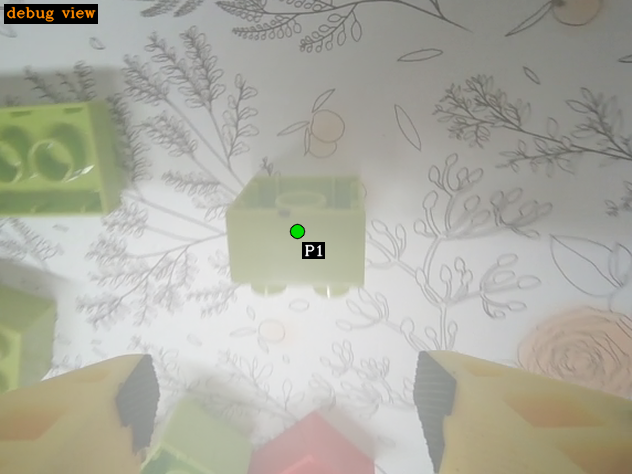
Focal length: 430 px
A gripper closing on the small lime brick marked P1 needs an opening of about 3.1cm.
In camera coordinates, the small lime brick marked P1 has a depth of 9.7cm.
